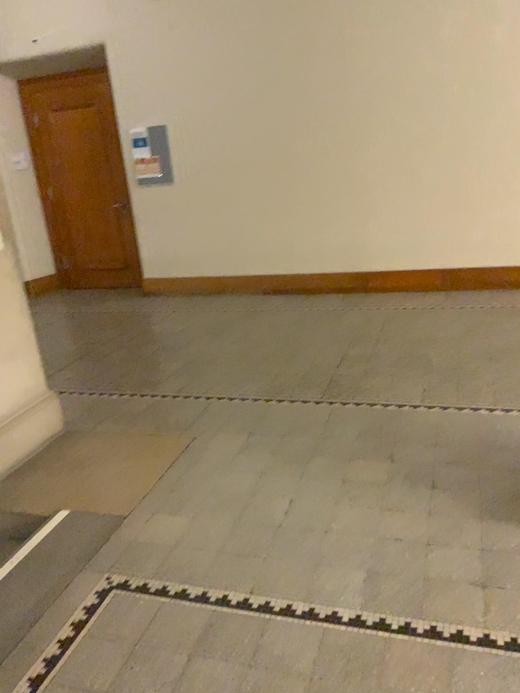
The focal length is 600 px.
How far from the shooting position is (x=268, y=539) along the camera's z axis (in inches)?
97.6

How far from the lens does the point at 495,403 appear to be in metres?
3.47

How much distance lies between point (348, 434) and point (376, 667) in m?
1.53

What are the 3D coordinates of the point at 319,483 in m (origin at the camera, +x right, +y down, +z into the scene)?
(0.28, 0.65, 2.86)

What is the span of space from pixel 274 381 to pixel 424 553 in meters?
1.96

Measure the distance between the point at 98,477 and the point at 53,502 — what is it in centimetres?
27

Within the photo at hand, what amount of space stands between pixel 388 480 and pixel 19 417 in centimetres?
201

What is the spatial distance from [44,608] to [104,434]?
1.45 metres

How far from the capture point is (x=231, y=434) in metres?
3.44

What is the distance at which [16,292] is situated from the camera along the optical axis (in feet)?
10.9

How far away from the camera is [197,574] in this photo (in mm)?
2319

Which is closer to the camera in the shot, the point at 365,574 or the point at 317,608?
the point at 317,608

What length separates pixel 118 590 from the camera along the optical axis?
89.6 inches

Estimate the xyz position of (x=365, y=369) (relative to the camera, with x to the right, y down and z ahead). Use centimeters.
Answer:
(72, 16, 414)

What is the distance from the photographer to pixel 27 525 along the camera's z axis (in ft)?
9.20

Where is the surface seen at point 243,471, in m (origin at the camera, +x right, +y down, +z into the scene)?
(-0.08, 0.63, 3.03)

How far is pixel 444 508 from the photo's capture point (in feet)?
8.44

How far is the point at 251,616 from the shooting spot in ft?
6.86

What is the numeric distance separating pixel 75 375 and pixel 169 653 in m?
2.95
